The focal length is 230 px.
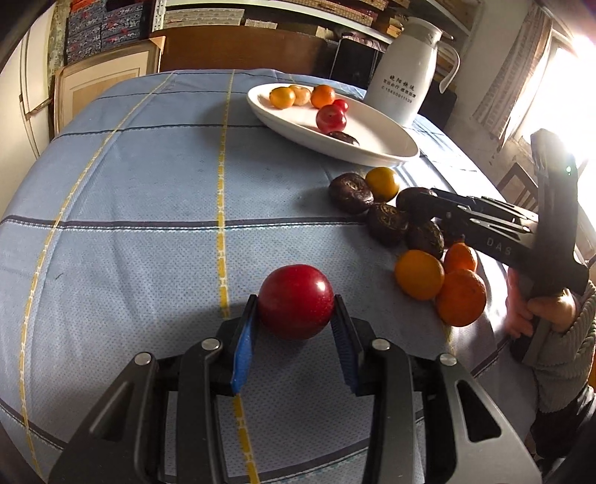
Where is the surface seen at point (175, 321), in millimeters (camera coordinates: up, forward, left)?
(-43, 110, 66)

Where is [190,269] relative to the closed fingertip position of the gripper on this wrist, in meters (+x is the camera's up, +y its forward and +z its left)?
(0.019, 0.002, 0.065)

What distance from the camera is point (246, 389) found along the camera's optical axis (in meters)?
0.098

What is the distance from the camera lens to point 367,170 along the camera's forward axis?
25.6 centimetres

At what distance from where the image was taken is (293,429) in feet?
0.292

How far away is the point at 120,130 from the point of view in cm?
20.7

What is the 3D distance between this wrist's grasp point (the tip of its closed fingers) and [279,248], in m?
0.044

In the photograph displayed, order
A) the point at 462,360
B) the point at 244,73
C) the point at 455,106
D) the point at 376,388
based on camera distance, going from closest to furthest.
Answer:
the point at 376,388 → the point at 462,360 → the point at 244,73 → the point at 455,106

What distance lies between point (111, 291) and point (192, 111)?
27.4 centimetres

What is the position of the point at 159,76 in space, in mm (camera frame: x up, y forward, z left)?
(414, 373, 331)

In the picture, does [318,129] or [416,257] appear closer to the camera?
[416,257]

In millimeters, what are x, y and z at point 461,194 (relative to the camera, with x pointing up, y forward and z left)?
(88, 313, -290)

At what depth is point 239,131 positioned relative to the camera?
248 mm

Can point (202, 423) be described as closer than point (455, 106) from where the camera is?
Yes

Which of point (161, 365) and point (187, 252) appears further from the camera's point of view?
point (187, 252)

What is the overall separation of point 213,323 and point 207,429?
0.081 meters

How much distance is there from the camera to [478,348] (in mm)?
138

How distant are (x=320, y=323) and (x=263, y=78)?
561 millimetres

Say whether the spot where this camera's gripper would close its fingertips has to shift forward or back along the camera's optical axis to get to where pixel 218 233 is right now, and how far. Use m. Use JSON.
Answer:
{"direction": "forward", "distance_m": 0.023}

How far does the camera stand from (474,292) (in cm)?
12.6

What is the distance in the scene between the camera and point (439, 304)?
0.145 m

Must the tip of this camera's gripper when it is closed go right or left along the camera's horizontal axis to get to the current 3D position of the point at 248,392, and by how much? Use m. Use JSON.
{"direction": "left", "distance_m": 0.023}

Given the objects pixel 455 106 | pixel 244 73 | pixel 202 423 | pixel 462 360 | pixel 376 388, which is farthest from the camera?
pixel 455 106

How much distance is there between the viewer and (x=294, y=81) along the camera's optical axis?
0.477 metres

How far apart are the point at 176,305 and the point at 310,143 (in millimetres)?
188

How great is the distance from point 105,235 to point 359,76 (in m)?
1.316

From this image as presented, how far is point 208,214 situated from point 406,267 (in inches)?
5.86
